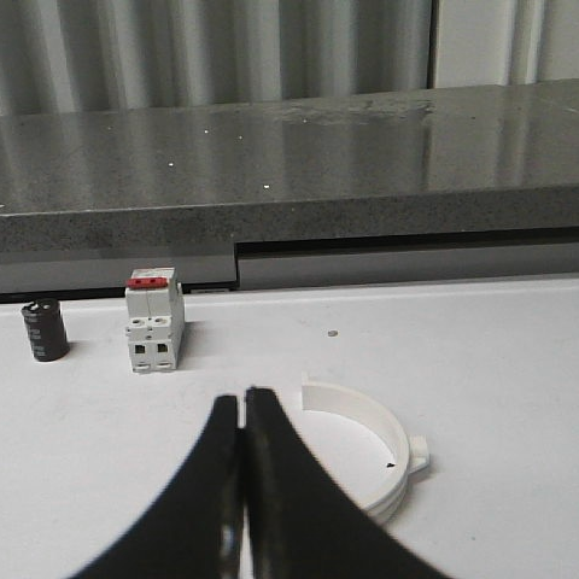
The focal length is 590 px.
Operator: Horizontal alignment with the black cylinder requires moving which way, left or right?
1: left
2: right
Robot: 1: left
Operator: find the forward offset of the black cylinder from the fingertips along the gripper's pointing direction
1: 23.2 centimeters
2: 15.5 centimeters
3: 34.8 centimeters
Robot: 3: 34.8 centimeters
